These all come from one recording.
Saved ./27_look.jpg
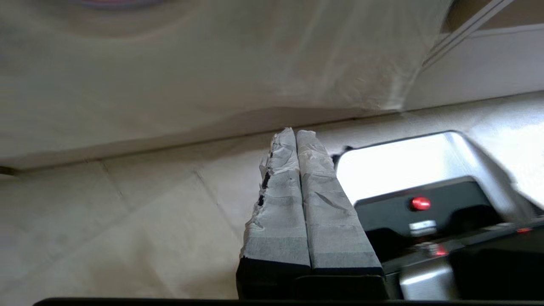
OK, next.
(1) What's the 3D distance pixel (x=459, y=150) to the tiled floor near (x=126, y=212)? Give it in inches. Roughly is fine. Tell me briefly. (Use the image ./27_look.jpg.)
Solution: About 29 inches.
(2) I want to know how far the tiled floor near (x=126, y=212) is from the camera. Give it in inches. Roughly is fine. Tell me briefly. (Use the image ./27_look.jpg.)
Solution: Roughly 26 inches.
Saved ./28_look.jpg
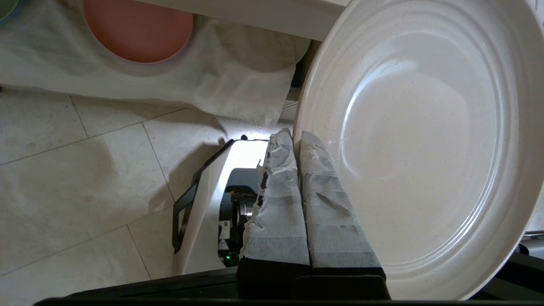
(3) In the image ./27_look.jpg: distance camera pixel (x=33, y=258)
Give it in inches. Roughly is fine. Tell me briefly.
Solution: Roughly 24 inches from the viewpoint.
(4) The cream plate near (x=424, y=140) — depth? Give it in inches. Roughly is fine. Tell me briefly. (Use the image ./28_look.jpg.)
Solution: Approximately 7 inches.
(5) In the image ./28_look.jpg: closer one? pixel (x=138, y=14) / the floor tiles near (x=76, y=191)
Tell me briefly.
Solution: Going with pixel (x=138, y=14).
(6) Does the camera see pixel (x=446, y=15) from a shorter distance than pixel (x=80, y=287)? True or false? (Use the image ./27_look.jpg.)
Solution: True.
